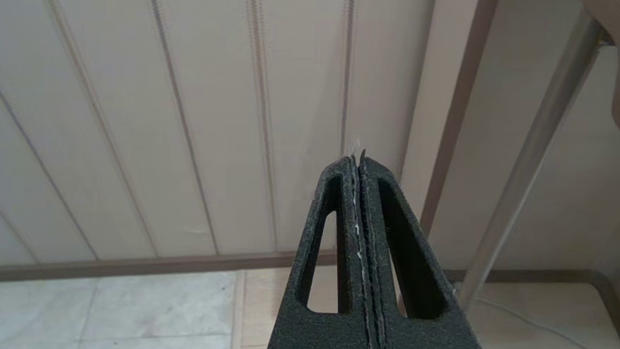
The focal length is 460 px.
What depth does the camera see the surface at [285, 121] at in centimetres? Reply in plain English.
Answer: The range from the camera to the surface at [285, 121] is 72cm.
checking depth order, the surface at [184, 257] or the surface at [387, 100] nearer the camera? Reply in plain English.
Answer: Of the surface at [184, 257] and the surface at [387, 100], the shallower in depth is the surface at [387, 100].
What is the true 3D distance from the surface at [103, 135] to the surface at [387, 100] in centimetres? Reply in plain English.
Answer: Measured point to point, the surface at [103, 135] and the surface at [387, 100] are 44cm apart.
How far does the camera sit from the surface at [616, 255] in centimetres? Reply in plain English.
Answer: The scene depth at the surface at [616, 255] is 91cm.
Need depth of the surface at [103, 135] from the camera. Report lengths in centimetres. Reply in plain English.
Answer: Relative to the camera, the surface at [103, 135] sits at a depth of 72cm.
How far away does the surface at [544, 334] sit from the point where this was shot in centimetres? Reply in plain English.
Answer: The surface at [544, 334] is at a depth of 88cm.
